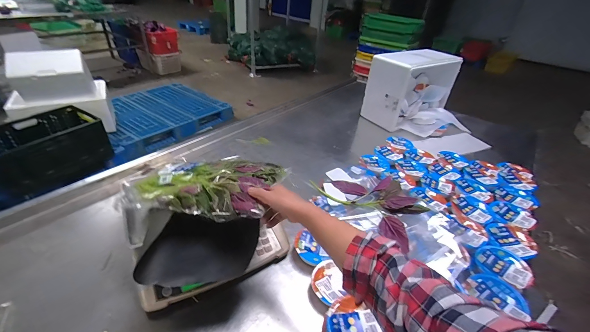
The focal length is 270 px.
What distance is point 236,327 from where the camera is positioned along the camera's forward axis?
1.825 feet

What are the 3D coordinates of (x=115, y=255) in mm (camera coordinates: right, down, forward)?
(-441, 220, 669)

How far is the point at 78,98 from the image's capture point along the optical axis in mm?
1987

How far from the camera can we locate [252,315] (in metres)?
0.58

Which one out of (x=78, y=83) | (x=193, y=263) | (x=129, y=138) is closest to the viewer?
(x=193, y=263)

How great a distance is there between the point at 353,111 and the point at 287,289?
42.62 inches

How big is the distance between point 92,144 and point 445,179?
6.834 feet

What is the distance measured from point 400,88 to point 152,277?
1.12 m

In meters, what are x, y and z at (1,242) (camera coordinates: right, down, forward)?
(-0.740, 0.193, 0.686)

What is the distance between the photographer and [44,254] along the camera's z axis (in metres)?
0.65

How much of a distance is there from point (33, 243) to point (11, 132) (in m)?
1.71

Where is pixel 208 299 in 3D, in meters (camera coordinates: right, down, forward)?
(-0.191, 0.292, 0.596)

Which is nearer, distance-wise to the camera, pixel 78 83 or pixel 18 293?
pixel 18 293

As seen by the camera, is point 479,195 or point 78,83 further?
point 78,83

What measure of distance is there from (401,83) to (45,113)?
2325 millimetres

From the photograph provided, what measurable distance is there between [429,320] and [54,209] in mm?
941

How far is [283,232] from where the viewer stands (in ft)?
2.34

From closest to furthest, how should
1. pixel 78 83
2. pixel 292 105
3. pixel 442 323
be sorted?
1. pixel 442 323
2. pixel 292 105
3. pixel 78 83

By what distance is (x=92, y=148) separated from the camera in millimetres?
1819

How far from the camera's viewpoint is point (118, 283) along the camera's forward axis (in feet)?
2.00

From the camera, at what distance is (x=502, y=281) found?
610mm

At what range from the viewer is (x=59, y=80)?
186.9cm

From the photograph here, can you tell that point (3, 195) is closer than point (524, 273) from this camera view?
No
